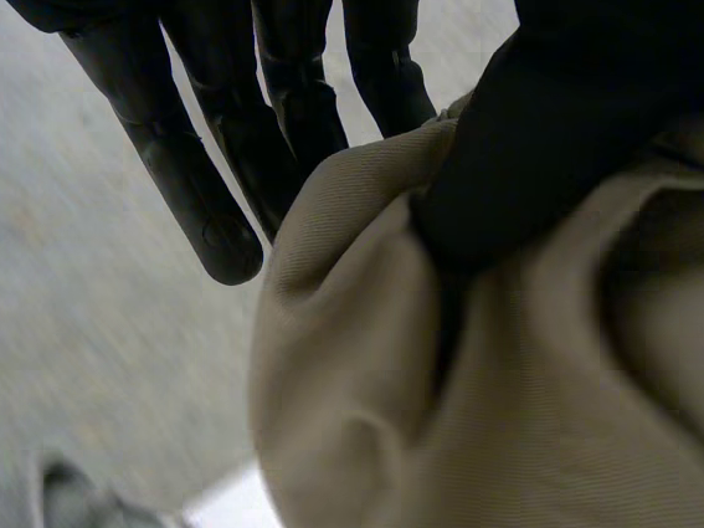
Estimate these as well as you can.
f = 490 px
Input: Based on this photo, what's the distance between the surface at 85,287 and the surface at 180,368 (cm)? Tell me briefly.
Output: Approximately 15.1 centimetres.
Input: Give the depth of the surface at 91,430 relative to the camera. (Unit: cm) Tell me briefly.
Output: 58.5 centimetres.
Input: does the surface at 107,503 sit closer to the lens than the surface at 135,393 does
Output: Yes
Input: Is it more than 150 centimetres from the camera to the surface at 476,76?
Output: No
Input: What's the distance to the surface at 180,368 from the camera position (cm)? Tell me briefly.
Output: Roughly 62.2 centimetres from the viewpoint.
